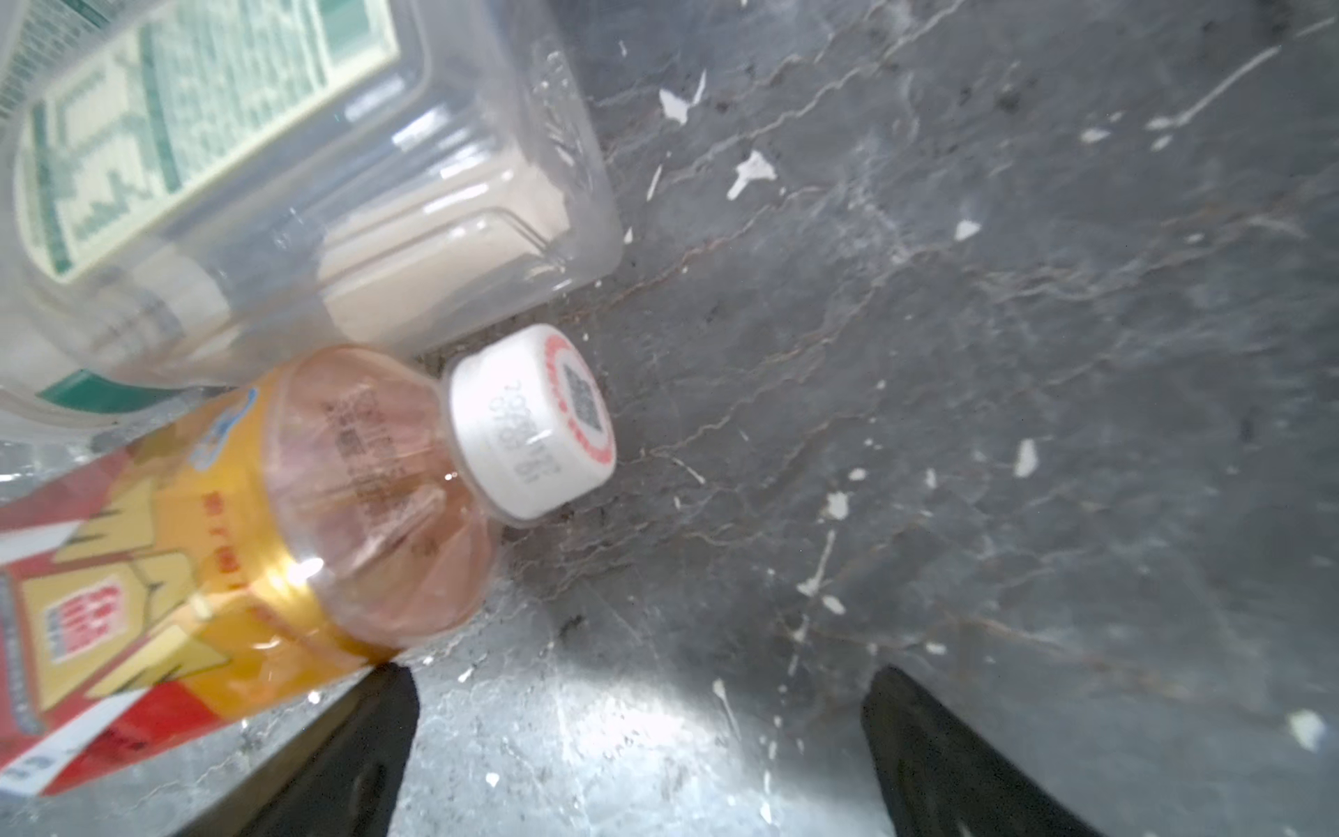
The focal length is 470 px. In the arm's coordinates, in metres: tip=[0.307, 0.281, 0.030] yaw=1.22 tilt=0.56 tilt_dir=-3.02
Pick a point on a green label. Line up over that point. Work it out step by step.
Green label: pixel (202, 82)
Spot straight below the gripper: (656, 644)
Gap right in the picture ~ -0.053 m
Gap up in the picture ~ 0.096 m
Picture right, in the arm's axes = (cos(yaw), sin(yaw)) = (cos(1.22), sin(1.22)) = (0.344, 0.939)
Picture up, in the arm's axes = (-sin(yaw), cos(yaw)) = (-0.939, 0.344)
Move = gap right * picture right + gap up * picture up = -0.053 * (0.344, 0.939) + 0.096 * (-0.939, 0.344) = (-0.108, -0.017) m
Goal = tip + move = (0.307, 0.281) + (-0.108, -0.017) = (0.199, 0.264) m
Length of the move = sqrt((-0.108)**2 + (-0.017)**2) = 0.109 m
Already lined up (within 0.02 m)? 0.109 >= 0.02, so no
